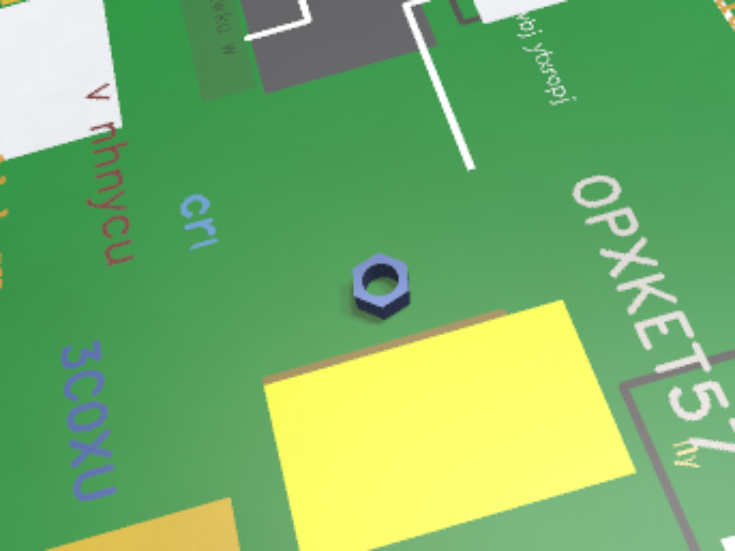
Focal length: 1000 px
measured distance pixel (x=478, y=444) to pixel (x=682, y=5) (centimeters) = 14
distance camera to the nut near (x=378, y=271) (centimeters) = 24
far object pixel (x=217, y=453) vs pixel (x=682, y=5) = pixel (x=682, y=5)
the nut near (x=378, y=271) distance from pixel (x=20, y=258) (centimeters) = 10
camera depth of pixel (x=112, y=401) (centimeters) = 24
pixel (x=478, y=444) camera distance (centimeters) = 22
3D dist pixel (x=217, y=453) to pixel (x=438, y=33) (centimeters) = 13
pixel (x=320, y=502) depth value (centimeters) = 22
